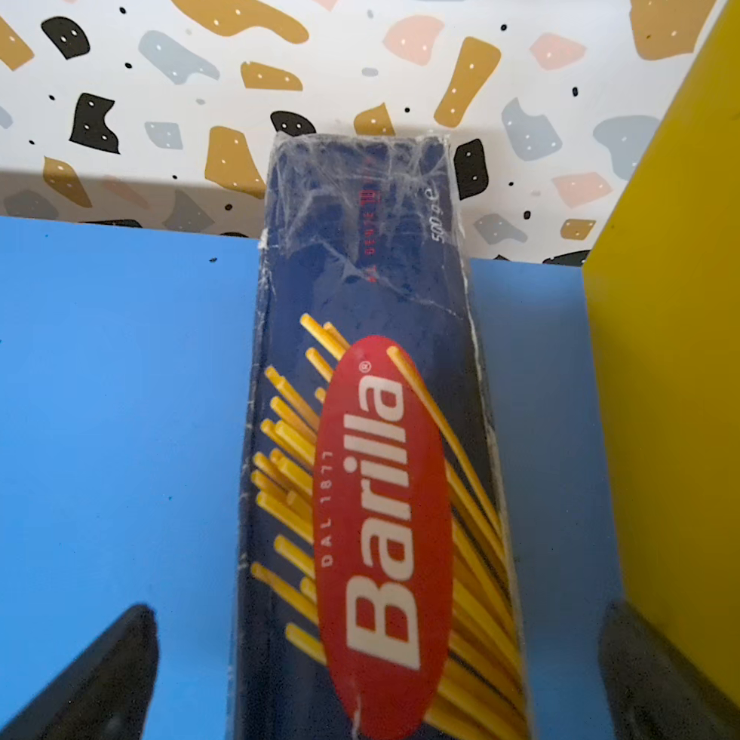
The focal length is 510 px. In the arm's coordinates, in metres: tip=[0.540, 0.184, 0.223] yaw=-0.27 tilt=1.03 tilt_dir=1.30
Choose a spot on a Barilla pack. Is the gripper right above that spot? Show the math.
Barilla pack: pixel (378, 647)
Going straight down, the gripper lands at: (374, 635)
Offset right in the picture ≈ 0.001 m
Offset up in the picture ≈ -0.002 m
Picture right, in the arm's axes = (cos(yaw), sin(yaw)) = (cos(-0.27), sin(-0.27)) = (0.964, -0.267)
Picture up, in the arm's axes = (-sin(yaw), cos(yaw)) = (0.267, 0.964)
Move = offset right × picture right + offset up × picture up = 0.001 × (0.964, -0.267) + (-0.002) × (0.267, 0.964) = (0.000, -0.002) m
New position = tip + move = (0.540, 0.184) + (0.000, -0.002) = (0.540, 0.182) m
Distance to move = √(0.000² + (-0.002)²) = 0.002 m
Lined up (within 0.02 m)? 0.002 < 0.02, so yes
